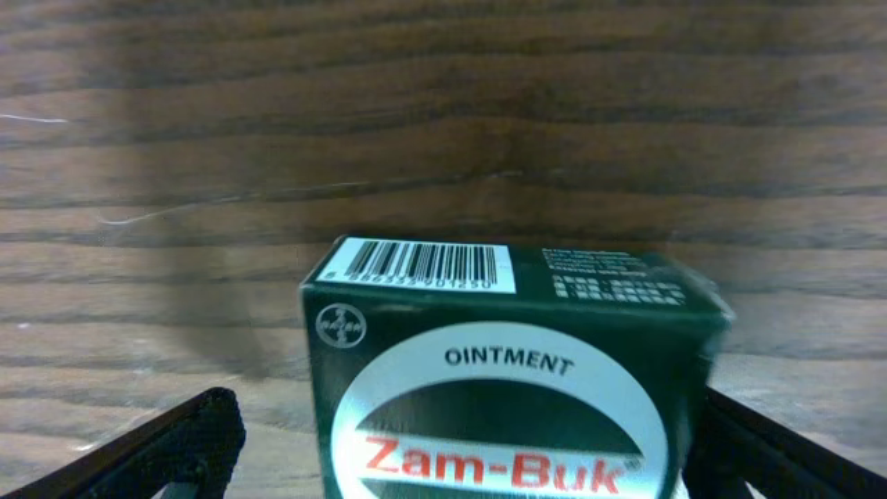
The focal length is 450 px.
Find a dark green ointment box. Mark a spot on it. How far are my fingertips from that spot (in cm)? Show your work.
Where the fingertips would meet: pixel (442, 409), depth ≈ 9.5 cm
Dark green ointment box: pixel (513, 359), depth ≈ 6.4 cm
Forward = object depth - fingertip depth = 6.4 - 9.5 = -3.1 cm
Right of the fingertips ≈ 1.0 cm
Down from the fingertips ≈ -1.8 cm
Distance = sqrt(forward^2 + right^2 + down^2) = sqrt((-3.1)^2 + 1.0^2 + (-1.8)^2) = 3.7 cm
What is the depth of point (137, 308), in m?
0.10
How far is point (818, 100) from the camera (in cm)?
7.4
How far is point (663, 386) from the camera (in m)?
0.07
